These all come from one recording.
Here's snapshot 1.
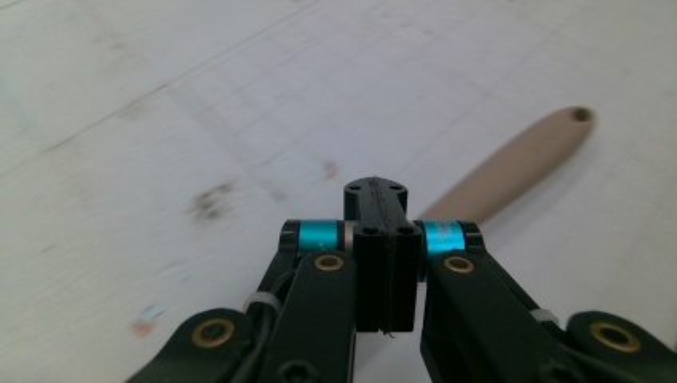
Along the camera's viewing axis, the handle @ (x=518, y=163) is 16.7cm out.
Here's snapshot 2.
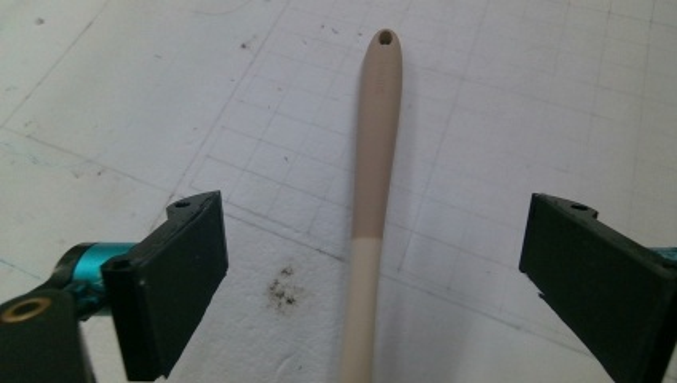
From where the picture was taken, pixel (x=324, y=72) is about 21.0cm away.
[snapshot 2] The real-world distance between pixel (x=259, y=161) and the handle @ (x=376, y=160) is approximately 6.4cm.
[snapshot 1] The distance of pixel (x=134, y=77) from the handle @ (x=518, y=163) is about 20.7cm.
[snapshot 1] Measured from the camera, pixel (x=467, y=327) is 5.2cm away.
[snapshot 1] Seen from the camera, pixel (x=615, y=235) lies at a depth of 15.3cm.
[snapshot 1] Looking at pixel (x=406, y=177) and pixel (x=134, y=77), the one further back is pixel (x=134, y=77).
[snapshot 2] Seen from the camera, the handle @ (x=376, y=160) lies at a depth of 17.5cm.
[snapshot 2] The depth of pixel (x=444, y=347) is 14.9cm.
